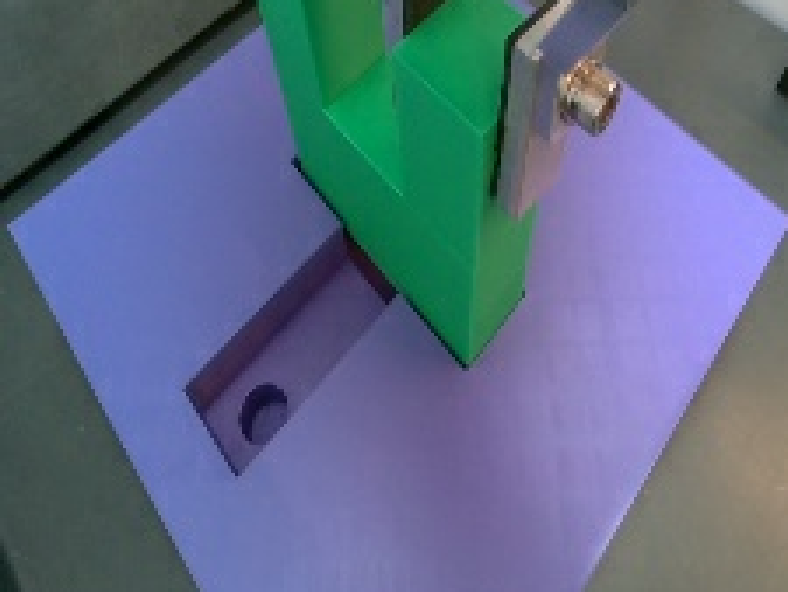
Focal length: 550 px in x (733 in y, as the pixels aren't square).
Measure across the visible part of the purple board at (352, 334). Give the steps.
True size ≈ 24.1 cm
Opposite edges: (75, 177), (635, 496)
Size in pixels = √((635 − 75)² + (496 − 177)²) = 644 px
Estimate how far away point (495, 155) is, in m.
0.133
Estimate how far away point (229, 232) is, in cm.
22.2
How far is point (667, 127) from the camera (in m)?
0.244
